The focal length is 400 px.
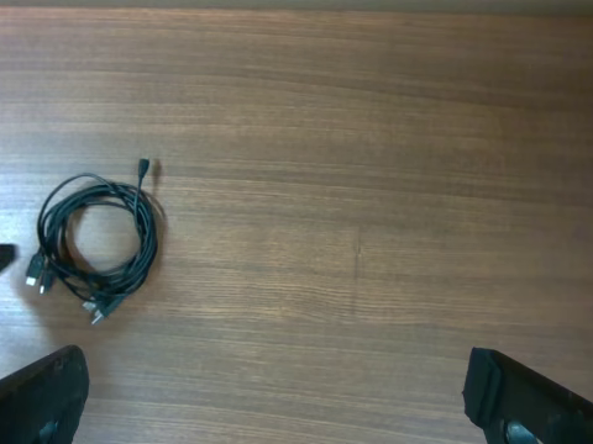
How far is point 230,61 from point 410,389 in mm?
419

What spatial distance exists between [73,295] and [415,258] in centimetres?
36.0

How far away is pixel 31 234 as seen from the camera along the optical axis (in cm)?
42.1

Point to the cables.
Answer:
(145, 241)

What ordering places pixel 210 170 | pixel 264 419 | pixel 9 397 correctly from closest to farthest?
pixel 9 397, pixel 264 419, pixel 210 170

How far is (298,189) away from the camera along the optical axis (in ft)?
1.457

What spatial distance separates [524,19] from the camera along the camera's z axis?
515mm

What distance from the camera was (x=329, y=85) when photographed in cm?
48.0

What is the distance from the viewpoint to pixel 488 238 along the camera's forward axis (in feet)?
1.431

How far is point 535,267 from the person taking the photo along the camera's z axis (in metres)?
0.429

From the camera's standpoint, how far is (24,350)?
1.278ft

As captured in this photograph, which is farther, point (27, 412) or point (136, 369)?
point (136, 369)

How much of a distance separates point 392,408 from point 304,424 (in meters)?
0.086

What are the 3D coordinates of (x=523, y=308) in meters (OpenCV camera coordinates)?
(0.233, 0.089, 0.417)

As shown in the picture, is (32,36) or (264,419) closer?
(264,419)

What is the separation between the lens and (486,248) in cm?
43.3

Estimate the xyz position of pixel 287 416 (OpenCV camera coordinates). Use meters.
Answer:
(-0.009, 0.186, 0.383)

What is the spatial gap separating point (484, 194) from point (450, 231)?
6.1 centimetres
